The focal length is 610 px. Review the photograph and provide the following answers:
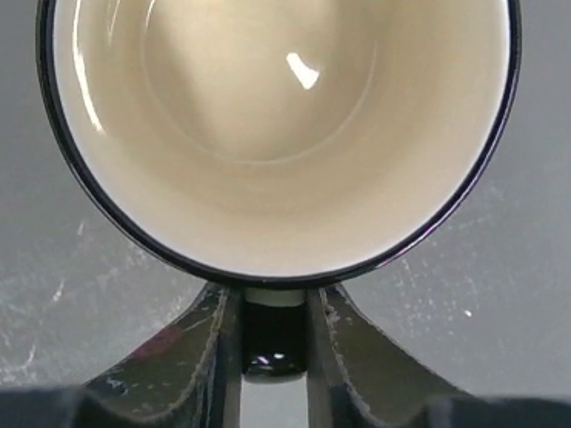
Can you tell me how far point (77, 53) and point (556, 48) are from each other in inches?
6.37

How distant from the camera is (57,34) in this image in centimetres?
11.1

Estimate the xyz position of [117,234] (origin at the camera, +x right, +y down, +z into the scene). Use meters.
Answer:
(-0.056, 0.007, 0.204)

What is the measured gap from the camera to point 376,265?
0.402 feet

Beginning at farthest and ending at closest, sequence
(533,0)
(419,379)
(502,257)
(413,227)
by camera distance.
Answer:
1. (502,257)
2. (533,0)
3. (413,227)
4. (419,379)

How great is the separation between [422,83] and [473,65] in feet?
0.045

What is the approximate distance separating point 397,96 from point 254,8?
0.039m

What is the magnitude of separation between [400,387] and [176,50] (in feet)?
0.315

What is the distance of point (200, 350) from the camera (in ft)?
0.296

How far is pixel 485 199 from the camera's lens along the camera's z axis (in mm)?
215

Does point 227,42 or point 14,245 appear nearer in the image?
point 227,42

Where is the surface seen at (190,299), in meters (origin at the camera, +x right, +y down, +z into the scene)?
(-0.033, 0.030, 0.213)

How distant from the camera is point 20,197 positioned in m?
0.197

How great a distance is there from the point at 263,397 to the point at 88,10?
15.9 cm

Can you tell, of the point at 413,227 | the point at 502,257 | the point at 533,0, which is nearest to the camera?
the point at 413,227

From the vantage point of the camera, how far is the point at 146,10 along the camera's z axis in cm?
13.3

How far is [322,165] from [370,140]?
13mm

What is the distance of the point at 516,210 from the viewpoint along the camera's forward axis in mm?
218

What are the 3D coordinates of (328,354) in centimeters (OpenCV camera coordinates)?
(0.6, 2.1, 9.0)

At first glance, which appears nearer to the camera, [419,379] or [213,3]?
[419,379]

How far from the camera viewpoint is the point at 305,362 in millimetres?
133

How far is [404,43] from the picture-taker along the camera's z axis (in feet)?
0.443

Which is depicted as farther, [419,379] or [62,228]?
[62,228]
